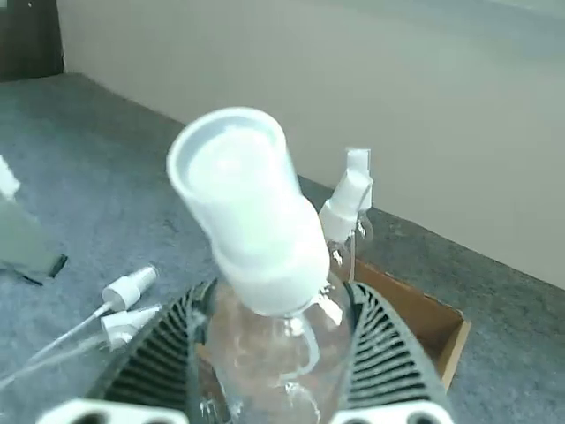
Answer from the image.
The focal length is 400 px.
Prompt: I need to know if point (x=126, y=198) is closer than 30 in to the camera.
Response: yes

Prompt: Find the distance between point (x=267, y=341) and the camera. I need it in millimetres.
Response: 103 mm

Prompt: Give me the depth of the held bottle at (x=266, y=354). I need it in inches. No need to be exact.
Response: 4 in

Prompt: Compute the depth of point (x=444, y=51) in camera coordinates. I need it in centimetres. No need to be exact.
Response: 39 cm

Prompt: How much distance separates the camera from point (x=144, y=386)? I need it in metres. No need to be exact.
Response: 0.08 m

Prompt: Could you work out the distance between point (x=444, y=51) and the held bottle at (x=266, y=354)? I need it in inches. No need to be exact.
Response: 15 in

